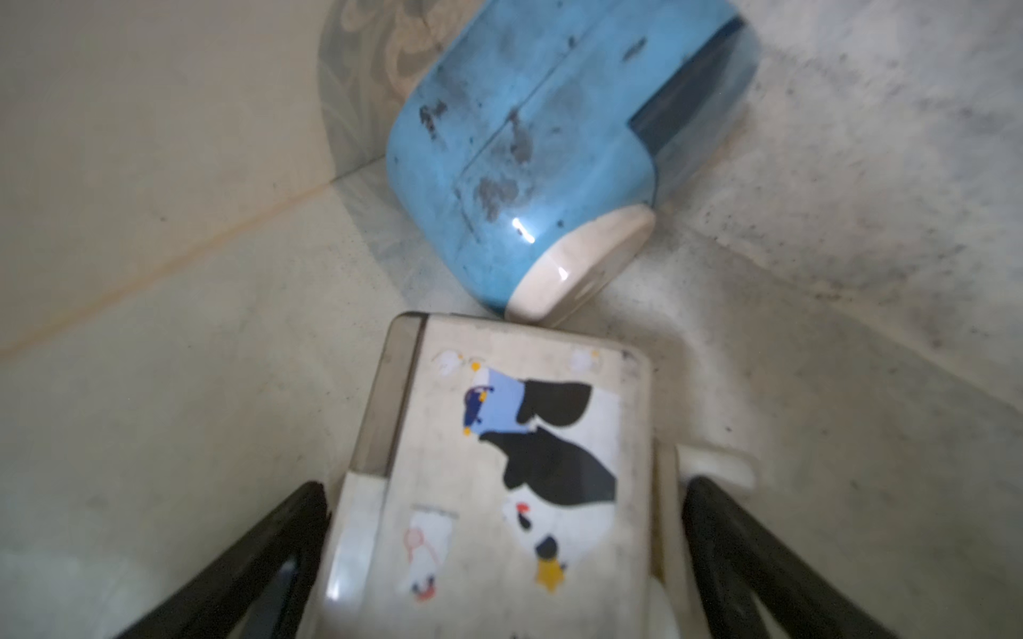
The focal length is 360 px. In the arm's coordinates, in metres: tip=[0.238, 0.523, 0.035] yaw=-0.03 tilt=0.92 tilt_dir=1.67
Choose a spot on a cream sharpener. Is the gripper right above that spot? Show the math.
Cream sharpener: at (499, 443)
Where the gripper would land: (501, 510)
Gap right in the picture ≈ 0.005 m
Gap up in the picture ≈ 0.013 m
Picture right, in the arm's axes = (cos(yaw), sin(yaw)) = (cos(-0.03), sin(-0.03)) = (1.000, -0.030)
Picture up, in the arm's axes = (-sin(yaw), cos(yaw)) = (0.030, 1.000)
Move = gap right · picture right + gap up · picture up = 0.005 · (1.000, -0.030) + 0.013 · (0.030, 1.000) = (0.005, 0.013) m
New position = tip + move = (0.238, 0.523) + (0.005, 0.013) = (0.243, 0.536) m
Length of the move = √(0.005² + 0.013²) = 0.014 m
Lined up (within 0.02 m)? 0.014 < 0.02, so yes
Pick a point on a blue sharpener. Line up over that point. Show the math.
Blue sharpener: at (526, 150)
Where the gripper would land: (501, 510)
Gap right in the picture ≈ 0.014 m
Gap up in the picture ≈ 0.067 m
Picture right, in the arm's axes = (cos(yaw), sin(yaw)) = (cos(-0.03), sin(-0.03)) = (1.000, -0.030)
Picture up, in the arm's axes = (-sin(yaw), cos(yaw)) = (0.030, 1.000)
Move = gap right · picture right + gap up · picture up = 0.014 · (1.000, -0.030) + 0.067 · (0.030, 1.000) = (0.016, 0.067) m
New position = tip + move = (0.238, 0.523) + (0.016, 0.067) = (0.254, 0.590) m
Length of the move = √(0.016² + 0.067²) = 0.069 m
Already lined up (within 0.02 m)? 0.069 ≥ 0.02, so no
